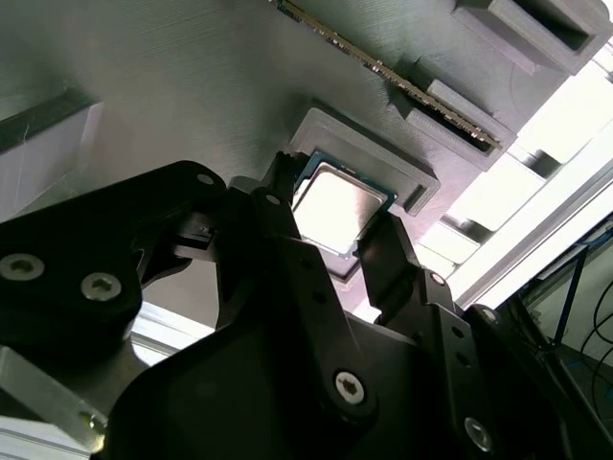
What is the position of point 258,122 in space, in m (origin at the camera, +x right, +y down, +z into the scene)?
(-0.018, -0.040, 0.144)

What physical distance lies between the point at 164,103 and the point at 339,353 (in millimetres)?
115

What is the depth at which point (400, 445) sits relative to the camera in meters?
0.07

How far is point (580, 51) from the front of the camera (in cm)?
10.6

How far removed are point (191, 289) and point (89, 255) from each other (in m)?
0.13

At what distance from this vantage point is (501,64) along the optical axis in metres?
0.13

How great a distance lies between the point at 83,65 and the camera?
13.4 centimetres

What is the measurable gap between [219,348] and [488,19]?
116 millimetres

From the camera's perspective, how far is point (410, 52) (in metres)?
0.13

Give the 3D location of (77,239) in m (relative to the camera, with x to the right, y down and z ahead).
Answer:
(-0.045, 0.002, 0.074)

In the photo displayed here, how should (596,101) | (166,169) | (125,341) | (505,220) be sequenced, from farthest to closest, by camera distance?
(505,220)
(596,101)
(166,169)
(125,341)

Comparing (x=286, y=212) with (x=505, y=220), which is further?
(x=505, y=220)

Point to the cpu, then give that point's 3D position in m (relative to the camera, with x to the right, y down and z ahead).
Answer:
(335,200), at (0.012, -0.010, 0.147)

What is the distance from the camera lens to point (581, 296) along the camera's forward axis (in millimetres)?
1155

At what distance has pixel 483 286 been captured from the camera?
198 mm

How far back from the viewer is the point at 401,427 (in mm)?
70

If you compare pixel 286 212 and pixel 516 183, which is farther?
pixel 516 183

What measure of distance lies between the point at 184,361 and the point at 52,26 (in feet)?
0.42
